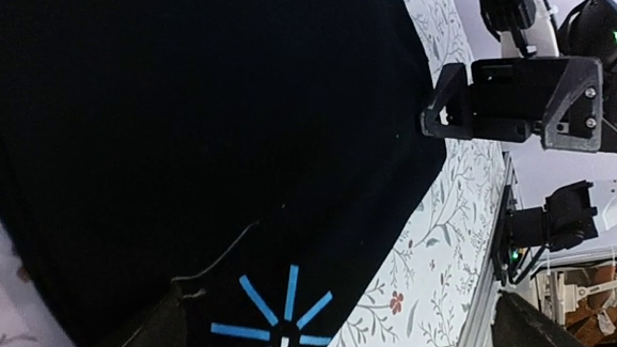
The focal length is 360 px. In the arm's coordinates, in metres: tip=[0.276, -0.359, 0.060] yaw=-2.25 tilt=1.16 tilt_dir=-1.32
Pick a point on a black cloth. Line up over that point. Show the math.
Black cloth: pixel (215, 72)
Where the gripper would land: (230, 303)
Gap right in the picture ≈ -0.017 m
Gap up in the picture ≈ 0.091 m
Picture right, in the arm's axes = (cos(yaw), sin(yaw)) = (cos(-2.25), sin(-2.25)) = (-0.628, -0.778)
Picture up, in the arm's axes = (-sin(yaw), cos(yaw)) = (0.778, -0.628)
Move = gap right × picture right + gap up × picture up = -0.017 × (-0.628, -0.778) + 0.091 × (0.778, -0.628) = (0.081, -0.044) m
Goal = tip + move = (0.276, -0.359) + (0.081, -0.044) = (0.357, -0.403) m
Distance to move = √(0.081² + (-0.044)²) = 0.092 m
Lined up already (within 0.02 m)? 0.092 ≥ 0.02, so no
